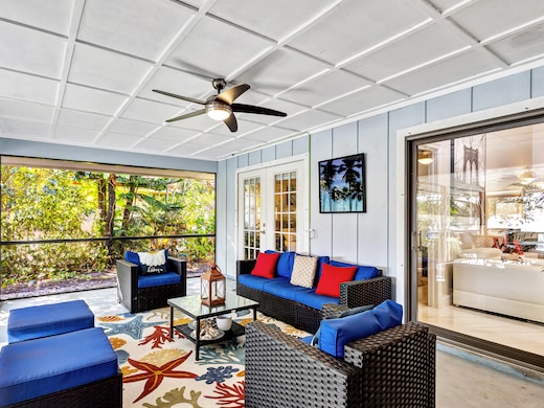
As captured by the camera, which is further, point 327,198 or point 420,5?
point 327,198

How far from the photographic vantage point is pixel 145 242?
288 inches

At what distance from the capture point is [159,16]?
203 centimetres

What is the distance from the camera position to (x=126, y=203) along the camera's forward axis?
25.0 feet

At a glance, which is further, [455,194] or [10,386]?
[455,194]

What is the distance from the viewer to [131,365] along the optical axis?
283cm

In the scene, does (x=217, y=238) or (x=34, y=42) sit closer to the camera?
(x=34, y=42)

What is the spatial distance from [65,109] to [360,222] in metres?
3.75

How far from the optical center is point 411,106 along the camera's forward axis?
369cm

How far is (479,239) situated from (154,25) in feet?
11.3

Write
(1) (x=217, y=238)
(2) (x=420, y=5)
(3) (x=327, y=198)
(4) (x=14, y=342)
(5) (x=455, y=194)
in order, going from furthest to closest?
(1) (x=217, y=238), (3) (x=327, y=198), (5) (x=455, y=194), (4) (x=14, y=342), (2) (x=420, y=5)

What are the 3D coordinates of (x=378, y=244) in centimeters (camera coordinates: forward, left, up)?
(398, -124, -47)

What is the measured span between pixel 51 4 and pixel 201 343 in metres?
2.78

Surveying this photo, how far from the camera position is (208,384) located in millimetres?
2563

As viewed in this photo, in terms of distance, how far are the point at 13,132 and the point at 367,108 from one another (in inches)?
195

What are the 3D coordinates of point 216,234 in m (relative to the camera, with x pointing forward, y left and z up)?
(7.15, 1.23, -0.67)

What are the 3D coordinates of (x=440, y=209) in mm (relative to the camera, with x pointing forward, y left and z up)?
(3715, -1817, -63)

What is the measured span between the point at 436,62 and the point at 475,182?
1359 millimetres

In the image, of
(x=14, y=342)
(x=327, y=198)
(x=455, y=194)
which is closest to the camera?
(x=14, y=342)

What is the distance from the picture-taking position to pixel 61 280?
6.53m

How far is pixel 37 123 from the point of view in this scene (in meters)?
4.27

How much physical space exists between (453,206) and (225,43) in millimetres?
2845

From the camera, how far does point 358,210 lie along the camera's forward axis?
4.19m
